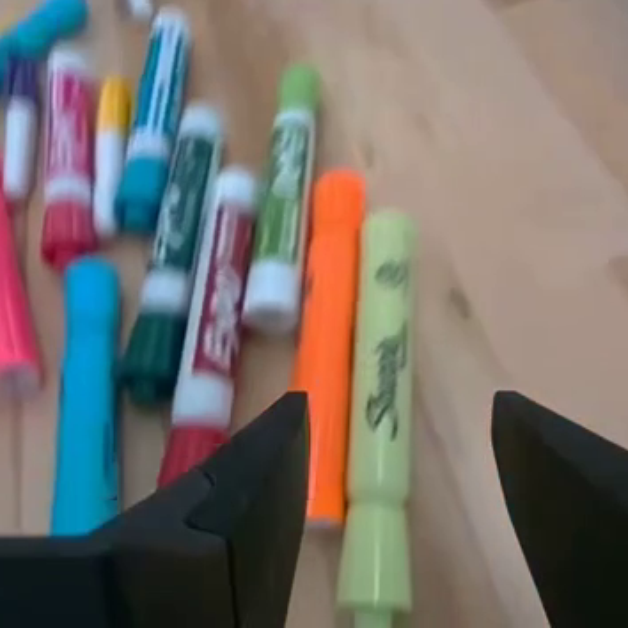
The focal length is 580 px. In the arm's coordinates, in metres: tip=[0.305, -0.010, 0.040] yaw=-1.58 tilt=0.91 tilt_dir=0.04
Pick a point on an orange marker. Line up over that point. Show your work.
Orange marker: pixel (330, 327)
Spot straight below the gripper: (398, 475)
Offset right in the picture ≈ -0.018 m
Offset up in the picture ≈ 0.045 m
Picture right, in the arm's axes = (cos(yaw), sin(yaw)) = (cos(-1.58), sin(-1.58)) = (-0.009, -1.000)
Picture up, in the arm's axes = (-sin(yaw), cos(yaw)) = (1.000, -0.009)
Move = offset right · picture right + offset up · picture up = -0.018 · (-0.009, -1.000) + 0.045 · (1.000, -0.009) = (0.045, 0.018) m
New position = tip + move = (0.305, -0.010) + (0.045, 0.018) = (0.350, 0.008) m
Length of the move = √(0.045² + 0.018²) = 0.048 m
Lined up before the move (within 0.02 m)? 0.048 ≥ 0.02, so no
